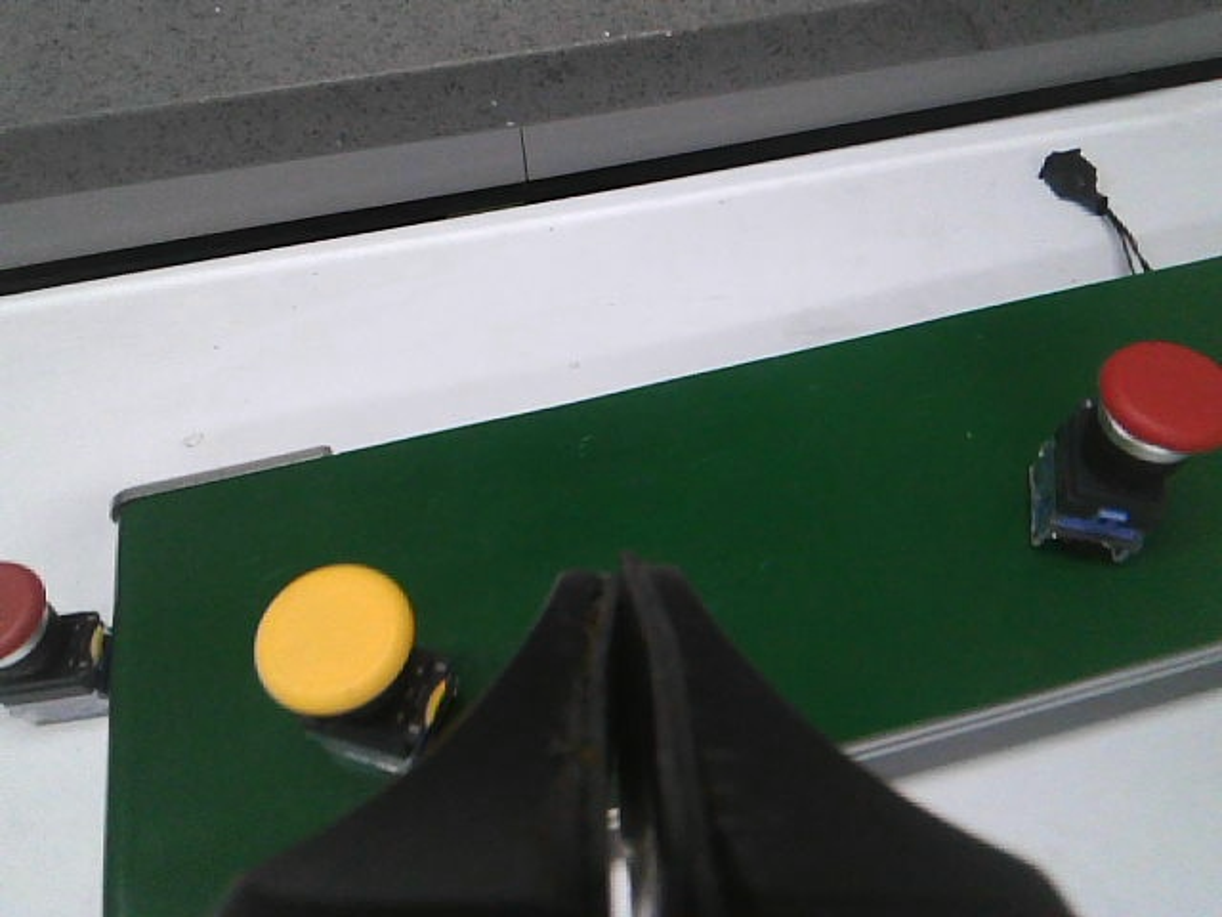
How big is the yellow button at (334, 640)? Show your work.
Physical size ≈ 4.0 cm
Edges: (283, 589), (383, 689)
Size in the image = sqrt((383 - 283)^2 + (689 - 589)^2) = 141 px
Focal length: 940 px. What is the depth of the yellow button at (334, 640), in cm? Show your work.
Distance from the camera = focal length * physical size / size in the image = 940 * 4.0 / 141 = 26.7 cm
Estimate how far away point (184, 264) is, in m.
0.499
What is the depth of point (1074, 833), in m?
0.340
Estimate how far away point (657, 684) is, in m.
0.083
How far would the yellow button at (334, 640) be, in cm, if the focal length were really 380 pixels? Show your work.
Distance from the camera = focal length * physical size / size in the image = 380 * 4.0 / 141 = 10.8 cm
